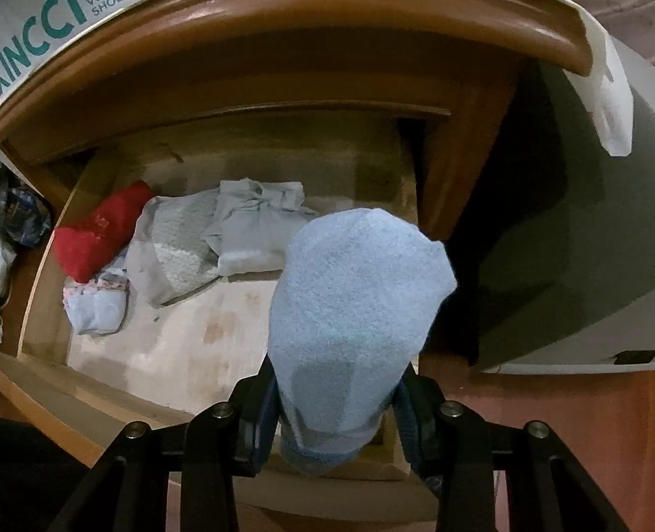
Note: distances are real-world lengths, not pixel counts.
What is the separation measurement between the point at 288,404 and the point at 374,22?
5.11 inches

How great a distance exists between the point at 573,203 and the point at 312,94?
0.208m

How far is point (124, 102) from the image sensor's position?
13.5 cm

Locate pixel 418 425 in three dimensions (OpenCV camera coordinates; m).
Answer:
(0.024, 0.042, 0.070)

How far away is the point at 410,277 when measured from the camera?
0.264ft

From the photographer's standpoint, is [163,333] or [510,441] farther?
[163,333]

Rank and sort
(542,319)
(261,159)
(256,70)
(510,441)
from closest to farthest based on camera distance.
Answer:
(510,441), (256,70), (542,319), (261,159)

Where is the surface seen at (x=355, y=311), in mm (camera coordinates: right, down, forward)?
(7, 12, 80)

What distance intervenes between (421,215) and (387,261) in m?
0.161

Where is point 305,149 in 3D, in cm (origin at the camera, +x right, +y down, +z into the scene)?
(-2.4, -12.4, 30.6)

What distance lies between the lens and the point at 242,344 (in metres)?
0.229

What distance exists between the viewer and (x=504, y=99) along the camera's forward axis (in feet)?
0.375

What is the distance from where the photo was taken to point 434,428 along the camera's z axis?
0.068m

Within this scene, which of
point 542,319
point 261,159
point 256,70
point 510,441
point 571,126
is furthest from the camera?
point 261,159

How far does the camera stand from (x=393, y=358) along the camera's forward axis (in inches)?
3.33

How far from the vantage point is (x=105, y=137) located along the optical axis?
164 mm

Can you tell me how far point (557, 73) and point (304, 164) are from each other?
0.283 m

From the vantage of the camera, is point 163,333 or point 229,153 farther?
point 229,153

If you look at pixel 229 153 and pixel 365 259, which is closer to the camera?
pixel 365 259

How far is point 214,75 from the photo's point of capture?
12.5 centimetres

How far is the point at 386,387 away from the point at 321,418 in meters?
0.024

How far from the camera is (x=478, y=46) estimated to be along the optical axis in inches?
3.65

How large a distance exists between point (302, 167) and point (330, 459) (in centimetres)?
26.7
